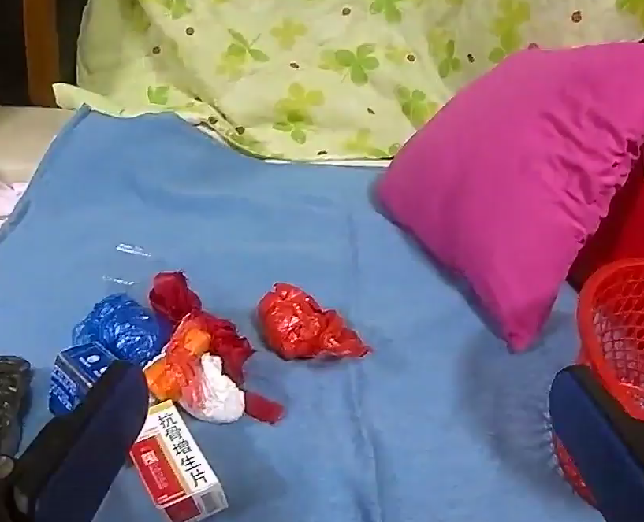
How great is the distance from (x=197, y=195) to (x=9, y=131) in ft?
1.508

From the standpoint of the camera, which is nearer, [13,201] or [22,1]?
[13,201]

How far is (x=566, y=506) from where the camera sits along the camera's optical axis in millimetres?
319

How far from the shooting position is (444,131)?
60.5 cm

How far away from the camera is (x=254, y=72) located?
37.05 inches

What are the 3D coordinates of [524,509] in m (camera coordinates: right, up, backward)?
(0.155, -0.199, -0.321)

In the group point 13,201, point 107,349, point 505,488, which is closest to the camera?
point 505,488

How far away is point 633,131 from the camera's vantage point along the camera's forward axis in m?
0.404

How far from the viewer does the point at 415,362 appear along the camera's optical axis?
0.452m

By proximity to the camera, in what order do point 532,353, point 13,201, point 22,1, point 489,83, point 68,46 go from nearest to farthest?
point 532,353
point 489,83
point 13,201
point 22,1
point 68,46

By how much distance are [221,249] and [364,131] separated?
1.614 ft

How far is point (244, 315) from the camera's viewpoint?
0.500 m

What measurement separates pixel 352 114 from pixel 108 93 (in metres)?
0.596

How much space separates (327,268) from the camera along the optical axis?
57.4cm

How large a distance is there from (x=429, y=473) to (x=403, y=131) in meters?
0.770

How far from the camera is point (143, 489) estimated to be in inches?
12.73

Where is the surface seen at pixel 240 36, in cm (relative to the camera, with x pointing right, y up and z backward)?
(-17.9, 47.8, -95.3)

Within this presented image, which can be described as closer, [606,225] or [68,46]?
[606,225]

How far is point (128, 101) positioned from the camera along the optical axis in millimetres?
1032

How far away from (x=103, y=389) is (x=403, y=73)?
3.302 ft

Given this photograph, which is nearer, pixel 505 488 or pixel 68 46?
pixel 505 488

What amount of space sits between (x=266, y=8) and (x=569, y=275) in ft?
2.739

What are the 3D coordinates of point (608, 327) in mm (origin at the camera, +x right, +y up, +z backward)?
(267, -68, -395)
